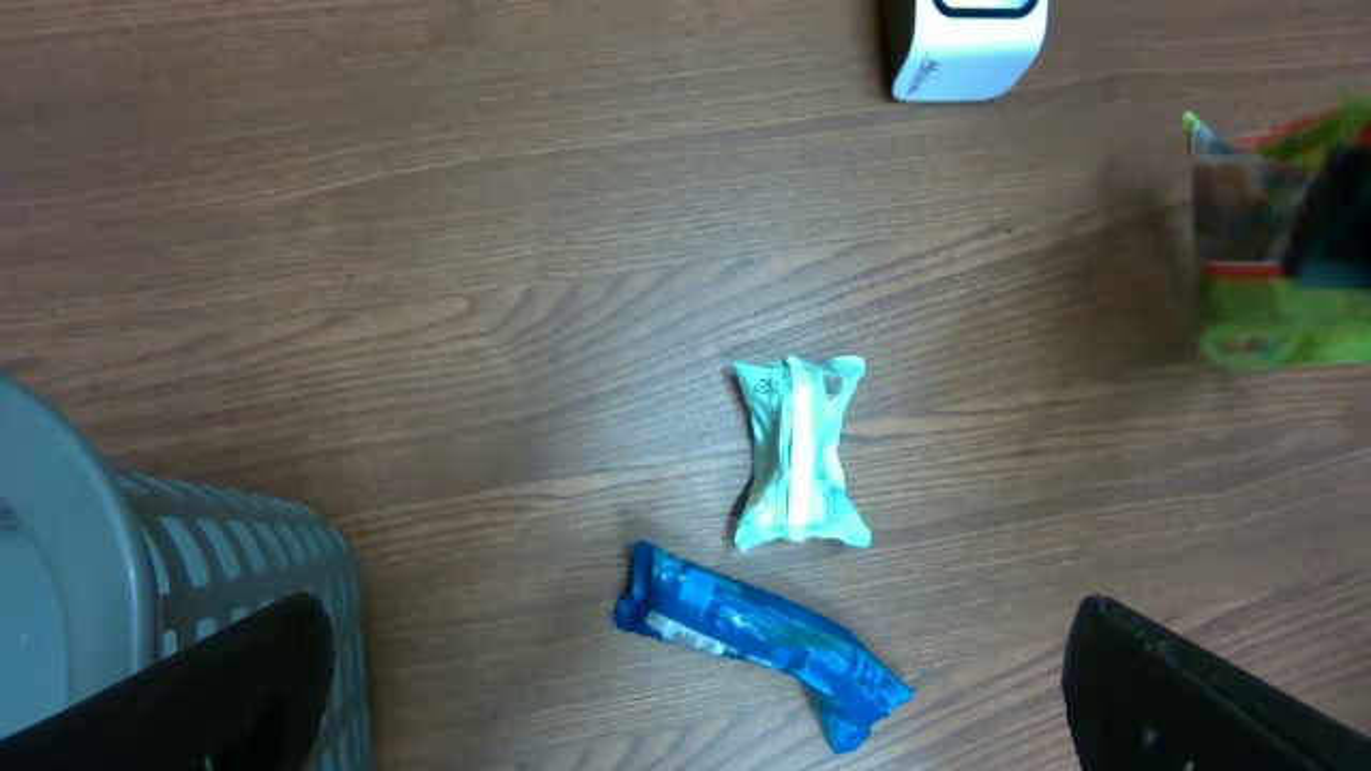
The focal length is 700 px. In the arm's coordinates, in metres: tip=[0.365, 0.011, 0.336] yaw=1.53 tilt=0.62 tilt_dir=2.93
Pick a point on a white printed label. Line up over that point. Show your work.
White printed label: at (682, 635)
Where the gripper would land: (620, 523)
Offset right in the picture: about 0.036 m
Offset up in the picture: about -0.062 m
Picture right, in the arm's axes = (cos(yaw), sin(yaw)) = (cos(1.53), sin(1.53)) = (0.041, 0.999)
Picture up, in the arm's axes = (-sin(yaw), cos(yaw)) = (-0.999, 0.041)
Move = offset right * picture right + offset up * picture up = 0.036 * (0.041, 0.999) + (-0.062) * (-0.999, 0.041) = (0.063, 0.033) m
New position = tip + move = (0.365, 0.011) + (0.063, 0.033) = (0.428, 0.044) m
Length of the move = sqrt(0.063^2 + 0.033^2) = 0.071 m
Lined up to begin with (within 0.02 m)? 0.071 >= 0.02, so no
